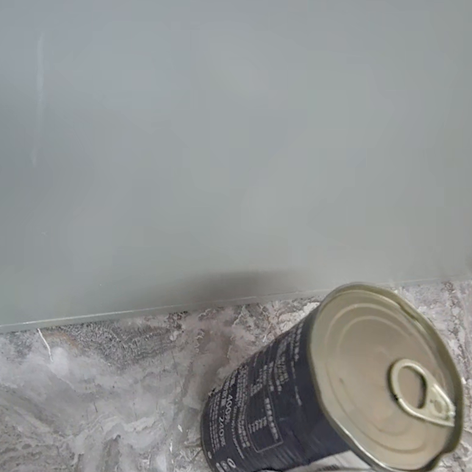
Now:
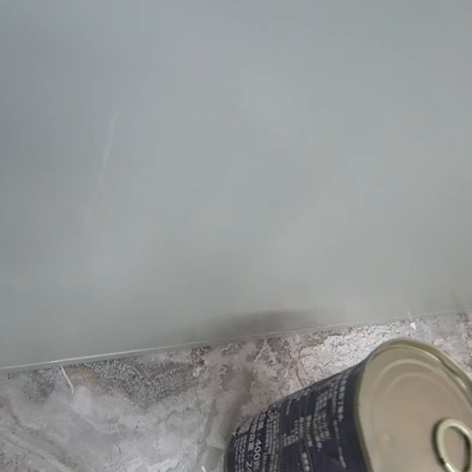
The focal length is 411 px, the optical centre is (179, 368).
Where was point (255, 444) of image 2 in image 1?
[227, 400]
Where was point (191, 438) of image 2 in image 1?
[168, 398]
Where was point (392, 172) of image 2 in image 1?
[337, 112]
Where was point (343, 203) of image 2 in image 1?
[294, 147]
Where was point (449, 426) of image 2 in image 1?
[404, 366]
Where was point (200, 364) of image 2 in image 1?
[177, 328]
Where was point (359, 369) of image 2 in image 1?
[315, 312]
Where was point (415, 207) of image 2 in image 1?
[370, 154]
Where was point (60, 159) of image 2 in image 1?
out of view
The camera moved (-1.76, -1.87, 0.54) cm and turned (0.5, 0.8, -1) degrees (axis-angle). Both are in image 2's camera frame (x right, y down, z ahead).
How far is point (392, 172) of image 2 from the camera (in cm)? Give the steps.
Same point in image 1: (337, 112)
Lens distortion: small, but non-square pixels can throw off triangulation
Depth by eye ≈ 13.8 cm
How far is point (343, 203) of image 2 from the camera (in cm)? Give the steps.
Same point in image 1: (294, 147)
Lens distortion: small, but non-square pixels can throw off triangulation
Depth by eye ≈ 14.7 cm
